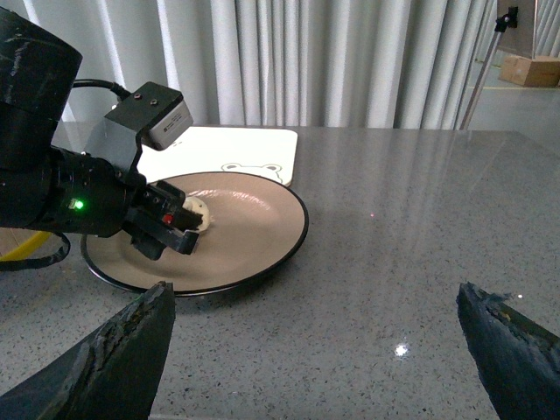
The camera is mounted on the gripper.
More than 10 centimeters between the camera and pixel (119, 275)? yes
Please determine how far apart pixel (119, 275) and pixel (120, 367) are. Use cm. Estimated: 23.6 centimeters.
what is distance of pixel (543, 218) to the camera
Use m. 0.446 meters.
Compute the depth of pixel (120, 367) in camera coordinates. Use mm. It's roughly 72 millimeters from the lens.
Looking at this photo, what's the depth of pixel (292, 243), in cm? It's 32.8 centimeters away.
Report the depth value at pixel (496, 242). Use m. It's 0.399 meters away.
